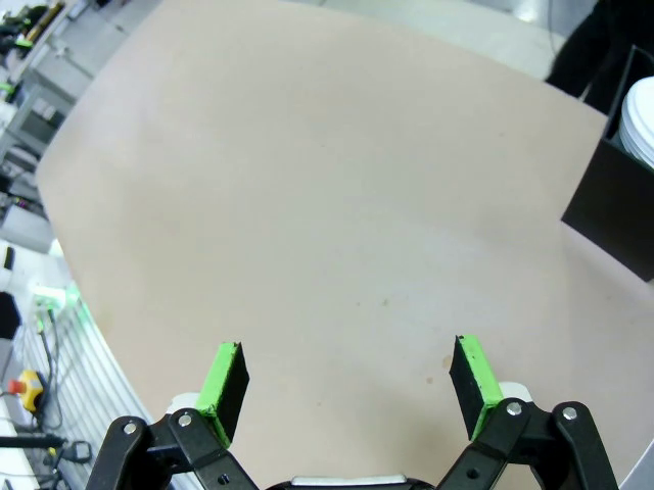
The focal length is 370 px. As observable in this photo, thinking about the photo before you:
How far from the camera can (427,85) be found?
0.393m

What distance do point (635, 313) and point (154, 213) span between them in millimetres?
592

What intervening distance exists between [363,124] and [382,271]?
6.85 inches

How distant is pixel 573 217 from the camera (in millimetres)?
280

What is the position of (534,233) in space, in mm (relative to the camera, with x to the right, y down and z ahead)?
(194, -19, 310)

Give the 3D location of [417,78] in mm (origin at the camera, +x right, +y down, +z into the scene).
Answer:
(108, -209, 400)

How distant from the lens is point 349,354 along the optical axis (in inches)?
13.47

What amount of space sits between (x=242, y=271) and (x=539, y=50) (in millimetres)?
1621

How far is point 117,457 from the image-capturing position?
0.074 meters

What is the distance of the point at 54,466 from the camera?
0.530 m

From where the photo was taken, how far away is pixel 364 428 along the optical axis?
1.042ft

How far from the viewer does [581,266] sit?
28.5 centimetres

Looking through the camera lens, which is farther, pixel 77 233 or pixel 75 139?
pixel 75 139

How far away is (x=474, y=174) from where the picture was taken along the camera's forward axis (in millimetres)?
346

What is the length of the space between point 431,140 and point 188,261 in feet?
1.052

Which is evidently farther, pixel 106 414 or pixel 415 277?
pixel 106 414

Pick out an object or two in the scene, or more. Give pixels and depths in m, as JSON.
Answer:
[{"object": "black box", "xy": [613, 214], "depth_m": 0.229}]

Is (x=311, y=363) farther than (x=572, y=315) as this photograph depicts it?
Yes
